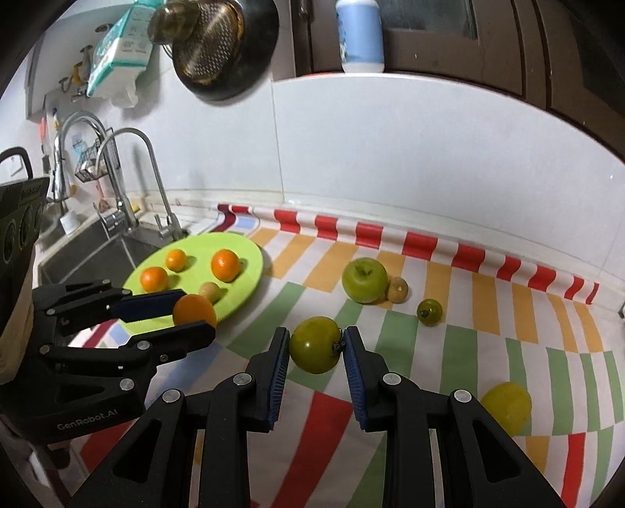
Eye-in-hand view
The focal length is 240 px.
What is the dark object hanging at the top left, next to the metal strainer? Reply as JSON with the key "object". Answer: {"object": "pan"}
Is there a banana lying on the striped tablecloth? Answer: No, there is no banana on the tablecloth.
Quick one: depth of pixel [452, 131] in centimetres? Number only. Answer: 22.3
closest to cam between the orange at [193, 309] and the plate at [250, 281]? Answer: orange
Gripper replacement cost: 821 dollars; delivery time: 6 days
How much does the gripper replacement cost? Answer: The gripper replacement costs 821 dollars.
Could you work out the distance between the green tomato at [315, 345] and the cloth at [461, 352] in centimetres? Number only. Answer: 18.0
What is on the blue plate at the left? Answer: The plate is green; it holds round fruits, mostly orange.
